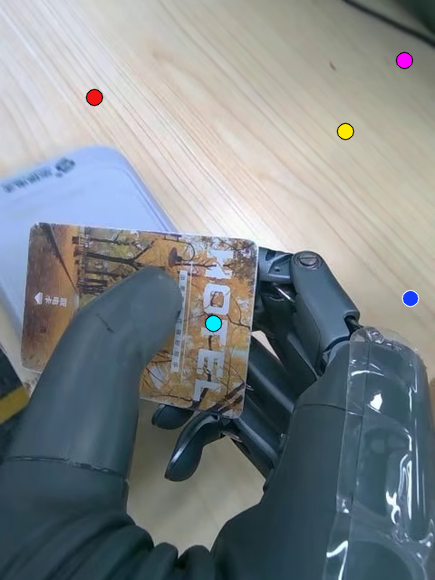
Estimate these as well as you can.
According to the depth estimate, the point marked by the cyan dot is 12.3 cm from the camera.
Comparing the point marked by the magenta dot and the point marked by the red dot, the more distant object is the point marked by the magenta dot.
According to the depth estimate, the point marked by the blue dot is 23.7 cm from the camera.
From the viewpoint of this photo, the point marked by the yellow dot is 27.6 cm away.
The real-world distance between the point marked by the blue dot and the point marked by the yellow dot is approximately 12.8 cm.
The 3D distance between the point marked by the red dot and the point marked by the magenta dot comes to 24.9 cm.
